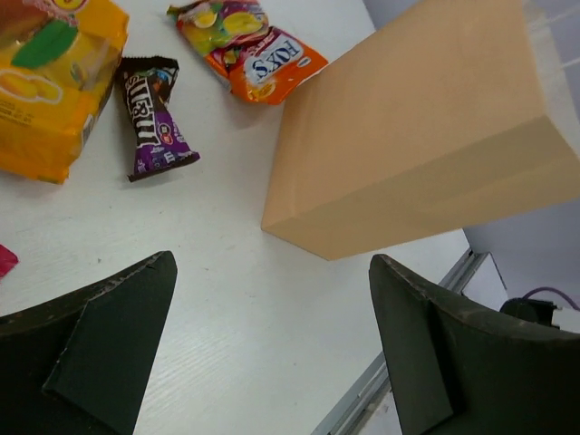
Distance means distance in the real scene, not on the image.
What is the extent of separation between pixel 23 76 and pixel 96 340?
21.3 centimetres

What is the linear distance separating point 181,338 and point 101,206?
5.11 inches

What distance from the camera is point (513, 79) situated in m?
0.228

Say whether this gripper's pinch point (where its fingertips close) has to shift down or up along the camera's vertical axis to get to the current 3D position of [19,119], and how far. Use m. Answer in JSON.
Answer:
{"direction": "up", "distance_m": 0.076}

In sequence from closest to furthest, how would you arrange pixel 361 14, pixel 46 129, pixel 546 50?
pixel 46 129 → pixel 546 50 → pixel 361 14

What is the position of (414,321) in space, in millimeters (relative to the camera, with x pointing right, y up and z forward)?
(36, -27, 96)

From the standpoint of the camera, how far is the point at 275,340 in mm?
367

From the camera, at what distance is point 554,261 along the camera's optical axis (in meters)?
0.716

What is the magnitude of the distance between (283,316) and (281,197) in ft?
0.429

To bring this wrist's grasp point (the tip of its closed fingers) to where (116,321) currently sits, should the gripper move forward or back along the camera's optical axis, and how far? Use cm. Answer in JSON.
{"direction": "back", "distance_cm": 5.0}

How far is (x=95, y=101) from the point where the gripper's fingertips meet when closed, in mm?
185

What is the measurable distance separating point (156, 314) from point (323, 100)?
34.4 cm

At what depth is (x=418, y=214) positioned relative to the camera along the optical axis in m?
0.333

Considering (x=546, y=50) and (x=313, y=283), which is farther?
(x=313, y=283)

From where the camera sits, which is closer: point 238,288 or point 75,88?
point 75,88

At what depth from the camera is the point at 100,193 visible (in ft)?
0.960

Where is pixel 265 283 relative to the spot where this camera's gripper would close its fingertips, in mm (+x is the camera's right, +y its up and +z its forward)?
(-13, -49, 229)

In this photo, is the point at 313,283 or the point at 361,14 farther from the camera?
the point at 361,14

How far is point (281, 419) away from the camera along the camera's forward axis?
34.7cm

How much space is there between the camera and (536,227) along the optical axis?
71.5cm

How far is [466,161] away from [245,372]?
26.5cm

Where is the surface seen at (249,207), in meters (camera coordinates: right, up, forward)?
(-0.037, 0.015, 0.391)

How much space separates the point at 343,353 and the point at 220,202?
0.760 ft

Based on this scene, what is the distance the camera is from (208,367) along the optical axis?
12.37 inches

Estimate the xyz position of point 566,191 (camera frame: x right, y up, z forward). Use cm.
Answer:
(21.9, 2.3, 27.2)

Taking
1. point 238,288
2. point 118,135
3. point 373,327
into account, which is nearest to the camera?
point 118,135

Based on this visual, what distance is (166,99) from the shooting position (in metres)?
0.329
